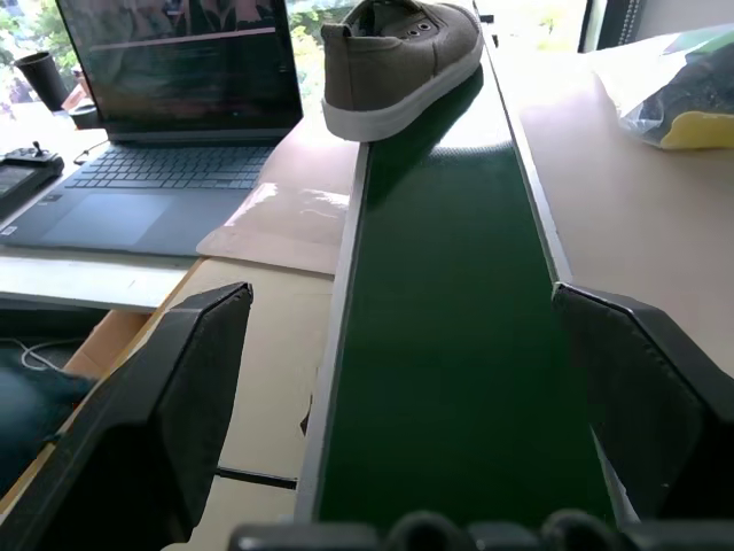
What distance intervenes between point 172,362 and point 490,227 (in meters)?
0.149

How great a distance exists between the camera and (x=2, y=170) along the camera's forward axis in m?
0.572

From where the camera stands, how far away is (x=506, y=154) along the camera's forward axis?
22.9cm

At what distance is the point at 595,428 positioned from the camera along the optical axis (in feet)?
0.282

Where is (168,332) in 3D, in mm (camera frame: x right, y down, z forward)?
(-33, 9, 74)

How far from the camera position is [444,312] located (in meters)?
0.157

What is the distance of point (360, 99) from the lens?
0.832 feet

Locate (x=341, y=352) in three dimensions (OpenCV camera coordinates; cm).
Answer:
(-0.9, 2.6, 15.1)

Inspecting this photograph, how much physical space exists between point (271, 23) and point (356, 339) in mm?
447

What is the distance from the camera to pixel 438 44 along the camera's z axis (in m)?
0.270

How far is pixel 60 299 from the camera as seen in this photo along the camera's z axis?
365 mm

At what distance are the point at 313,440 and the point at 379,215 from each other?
0.109 m

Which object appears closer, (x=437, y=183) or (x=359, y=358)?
(x=359, y=358)

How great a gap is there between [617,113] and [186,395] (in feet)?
1.292

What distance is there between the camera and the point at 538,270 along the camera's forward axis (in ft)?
0.550

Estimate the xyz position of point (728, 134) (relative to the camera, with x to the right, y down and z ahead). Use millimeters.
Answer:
(265, -103, 324)

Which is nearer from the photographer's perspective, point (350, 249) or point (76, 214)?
point (350, 249)

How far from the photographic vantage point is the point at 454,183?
214 millimetres

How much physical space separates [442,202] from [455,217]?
0.013 meters

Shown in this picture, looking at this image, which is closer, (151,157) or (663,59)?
(663,59)

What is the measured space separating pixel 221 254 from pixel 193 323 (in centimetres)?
20.9

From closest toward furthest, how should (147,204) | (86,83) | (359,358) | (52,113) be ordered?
1. (359,358)
2. (147,204)
3. (86,83)
4. (52,113)

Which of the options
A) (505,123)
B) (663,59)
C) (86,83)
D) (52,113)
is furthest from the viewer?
(52,113)
